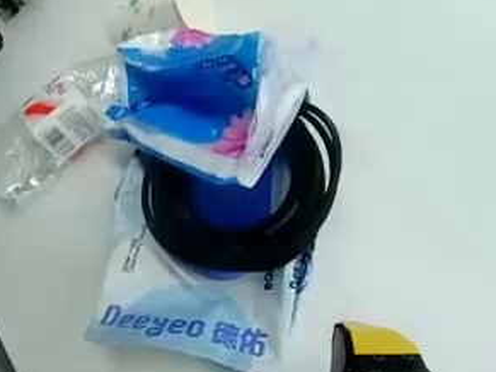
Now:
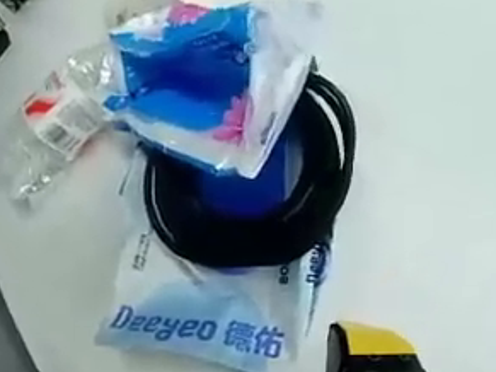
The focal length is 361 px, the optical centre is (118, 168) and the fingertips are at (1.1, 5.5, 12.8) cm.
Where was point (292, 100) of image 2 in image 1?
[288, 122]
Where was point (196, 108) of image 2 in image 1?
[197, 123]
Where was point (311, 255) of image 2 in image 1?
[293, 264]
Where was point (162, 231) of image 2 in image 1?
[158, 235]
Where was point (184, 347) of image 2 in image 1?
[174, 343]
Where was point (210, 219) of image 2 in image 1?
[201, 227]
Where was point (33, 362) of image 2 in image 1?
[9, 362]
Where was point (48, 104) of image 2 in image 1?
[49, 108]
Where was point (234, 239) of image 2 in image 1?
[224, 246]
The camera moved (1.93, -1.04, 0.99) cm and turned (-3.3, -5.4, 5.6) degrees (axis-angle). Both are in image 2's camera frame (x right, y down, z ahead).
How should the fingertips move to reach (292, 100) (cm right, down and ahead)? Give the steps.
Same point in image 1: (288, 122)
Lens distortion: noticeable, but triangulation still works here
Corrected for the turn = (288, 122) rotated by (3.3, 5.4, -5.6) degrees = (327, 79)
Parallax in x = 327 - 292 = 35 px
Pixels from centre = 327 - 118 = 209 px
Depth = (focal length * move right - pixels from centre * move ahead) / parallax = (361 * 1.93 - 209 * 0.99) / 35 = (696.73 - 206.91) / 35 = 489.82 / 35 = 14.0 cm
Right of the camera ~ 7.5 cm
Down from the camera ~ -2.9 cm
Offset = (right, down, depth) - fingertips = (7.5, -2.9, 14.0) - (1.1, 5.5, 12.8) = (6.4, -8.4, 1.2) cm
Between the fingers? no
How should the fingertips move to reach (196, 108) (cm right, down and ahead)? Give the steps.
Same point in image 1: (197, 123)
Lens distortion: small
Corrected for the turn = (197, 123) rotated by (3.3, 5.4, -5.6) degrees = (228, 91)
Parallax in x = 228 - 196 = 32 px
Pixels from centre = 228 - 118 = 110 px
Depth = (focal length * move right - pixels from centre * move ahead) / parallax = (361 * 1.93 - 110 * 0.99) / 32 = (696.73 - 108.9) / 32 = 587.83 / 32 = 18.4 cm
Right of the camera = (x - centre x) * depth / focal length = (196 - 118) * 18.4 / 361 = 4.0 cm
Down from the camera = (y - centre y) * depth / focal length = (108 - 168) * 18.4 / 361 = -3.1 cm
Offset = (right, down, depth) - fingertips = (4.0, -3.1, 18.4) - (1.1, 5.5, 12.8) = (2.9, -8.6, 5.6) cm
Between the fingers? no
